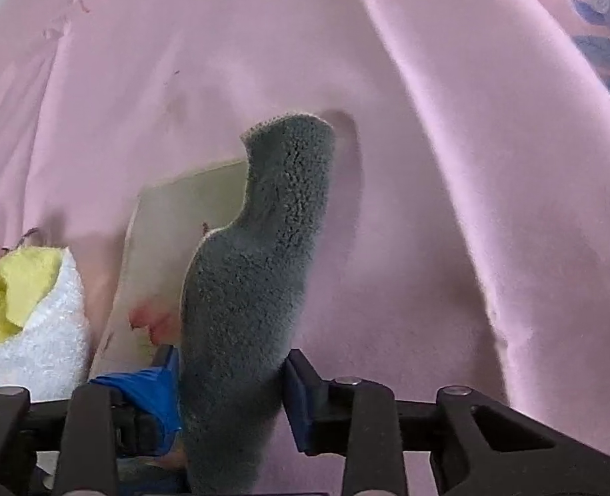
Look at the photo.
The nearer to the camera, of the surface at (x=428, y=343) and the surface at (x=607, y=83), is the surface at (x=428, y=343).
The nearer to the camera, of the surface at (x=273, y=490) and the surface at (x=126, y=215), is the surface at (x=273, y=490).
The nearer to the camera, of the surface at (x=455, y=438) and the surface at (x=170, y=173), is the surface at (x=455, y=438).
